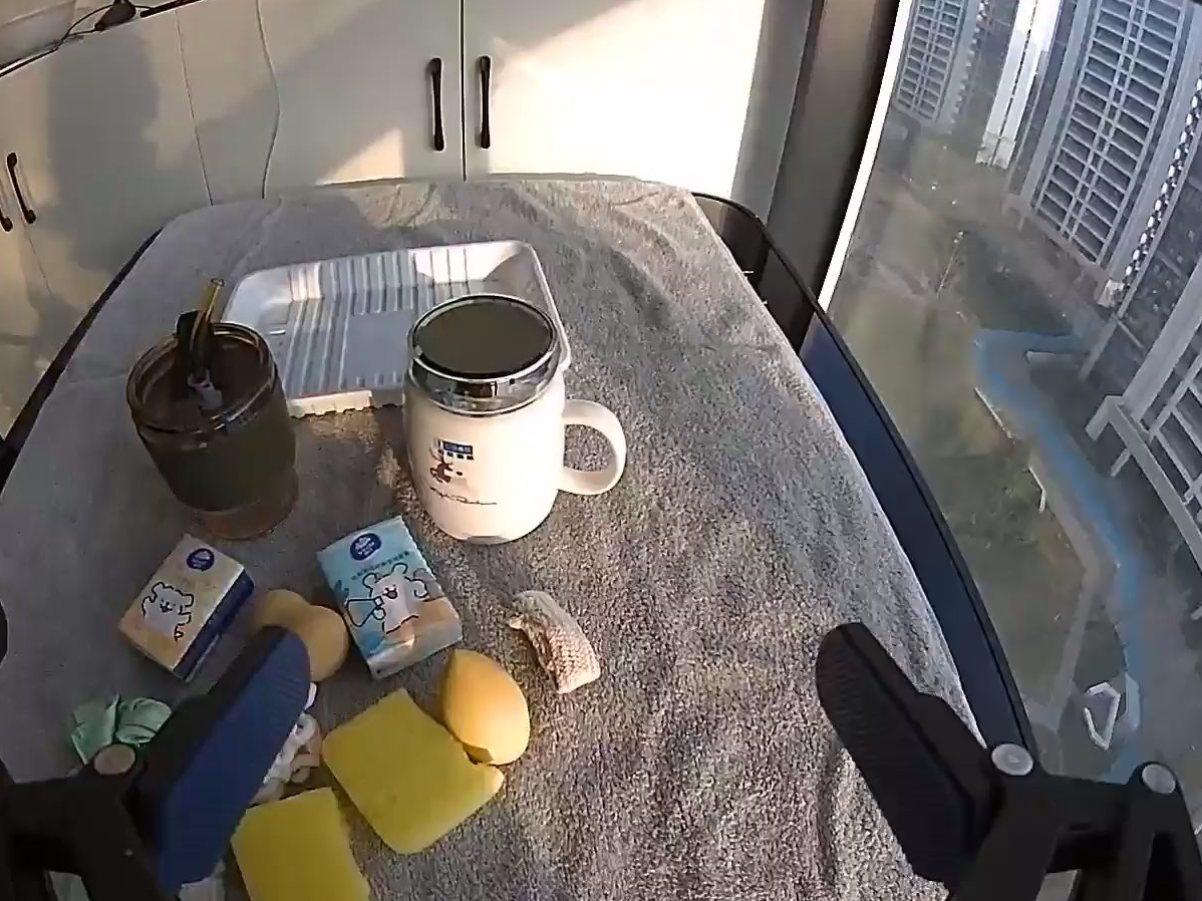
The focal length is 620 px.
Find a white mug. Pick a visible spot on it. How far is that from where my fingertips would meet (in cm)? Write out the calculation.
Where the fingertips would meet: at (566, 623), depth ≈ 12.9 cm
White mug: at (489, 470), depth ≈ 30.8 cm
Forward = object depth - fingertip depth = 30.8 - 12.9 = 17.9 cm
Right of the fingertips ≈ -3.7 cm
Down from the fingertips ≈ -2.9 cm
Straight-line distance = √(forward² + right² + down²) = √(17.9² + (-3.7)² + (-2.9)²) = 18.5 cm
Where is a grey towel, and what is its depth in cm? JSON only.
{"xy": [684, 837], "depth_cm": 24.5}
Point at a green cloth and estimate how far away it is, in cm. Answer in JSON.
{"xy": [98, 723], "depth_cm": 21.1}
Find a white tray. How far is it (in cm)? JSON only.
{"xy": [333, 320], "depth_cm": 49.8}
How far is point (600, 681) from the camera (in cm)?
30.1
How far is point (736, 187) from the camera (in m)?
0.849
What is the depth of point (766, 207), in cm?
84.8
